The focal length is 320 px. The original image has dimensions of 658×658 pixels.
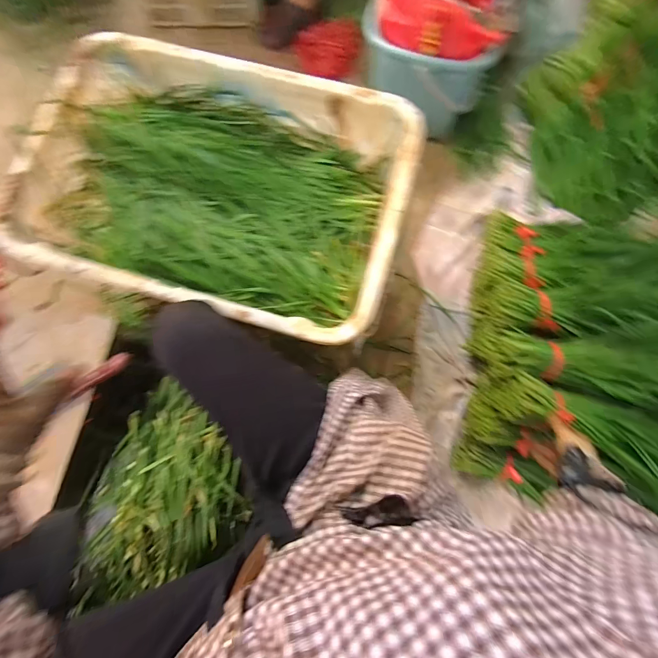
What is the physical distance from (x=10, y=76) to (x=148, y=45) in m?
1.077

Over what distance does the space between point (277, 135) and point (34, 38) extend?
1.089 meters

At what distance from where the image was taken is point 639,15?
779mm

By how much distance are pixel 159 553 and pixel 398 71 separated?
3.659ft

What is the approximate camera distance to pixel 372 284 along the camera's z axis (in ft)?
1.754

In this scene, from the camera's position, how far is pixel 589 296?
69.9 centimetres

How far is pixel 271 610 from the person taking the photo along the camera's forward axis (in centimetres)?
22.9

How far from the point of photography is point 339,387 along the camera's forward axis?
475mm

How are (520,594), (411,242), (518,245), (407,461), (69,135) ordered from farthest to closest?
(411,242) > (518,245) > (69,135) > (407,461) > (520,594)

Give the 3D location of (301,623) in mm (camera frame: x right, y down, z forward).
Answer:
(-19, 194, 209)

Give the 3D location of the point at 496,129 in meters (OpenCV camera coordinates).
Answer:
(0.473, -0.563, 0.938)

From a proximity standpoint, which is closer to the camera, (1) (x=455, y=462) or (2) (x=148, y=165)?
(2) (x=148, y=165)

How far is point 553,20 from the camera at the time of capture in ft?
3.415

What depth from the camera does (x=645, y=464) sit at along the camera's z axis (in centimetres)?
63.4

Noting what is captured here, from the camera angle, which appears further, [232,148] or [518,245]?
[518,245]

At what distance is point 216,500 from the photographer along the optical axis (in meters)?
0.521

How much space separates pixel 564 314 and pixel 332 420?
0.589 metres

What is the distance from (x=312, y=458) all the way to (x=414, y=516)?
131 millimetres

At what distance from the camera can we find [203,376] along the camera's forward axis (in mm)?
457

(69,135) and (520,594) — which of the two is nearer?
(520,594)

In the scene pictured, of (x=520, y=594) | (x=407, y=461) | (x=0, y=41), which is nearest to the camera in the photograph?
(x=520, y=594)

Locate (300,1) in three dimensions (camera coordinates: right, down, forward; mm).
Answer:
(-87, -983, 999)

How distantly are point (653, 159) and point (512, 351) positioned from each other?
27.75 inches
